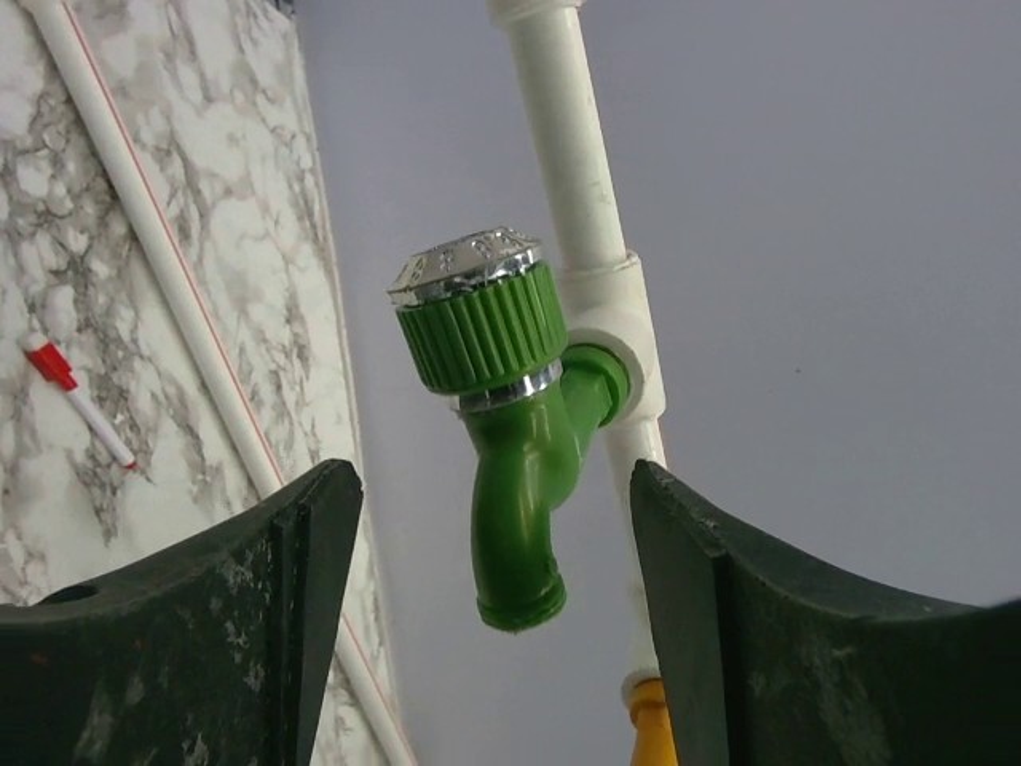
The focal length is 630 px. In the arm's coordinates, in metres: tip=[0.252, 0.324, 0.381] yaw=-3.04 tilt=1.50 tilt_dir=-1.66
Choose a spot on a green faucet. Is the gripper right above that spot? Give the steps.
Green faucet: at (480, 318)
Going straight down, the gripper lands at: (491, 469)
Gap right in the image ≈ -0.029 m
Gap up in the image ≈ 0.023 m
Image right, in the arm's axes = (cos(yaw), sin(yaw)) = (cos(-3.04), sin(-3.04)) = (-0.995, -0.101)
Image up, in the arm's axes = (-sin(yaw), cos(yaw)) = (0.101, -0.995)
Move = gap right × image right + gap up × image up = -0.029 × (-0.995, -0.101) + 0.023 × (0.101, -0.995) = (0.031, -0.020) m
New position = tip + move = (0.252, 0.324) + (0.031, -0.020) = (0.283, 0.304) m
Distance to move = √(0.031² + (-0.020)²) = 0.037 m
Lined up (within 0.02 m)? 0.037 ≥ 0.02, so no
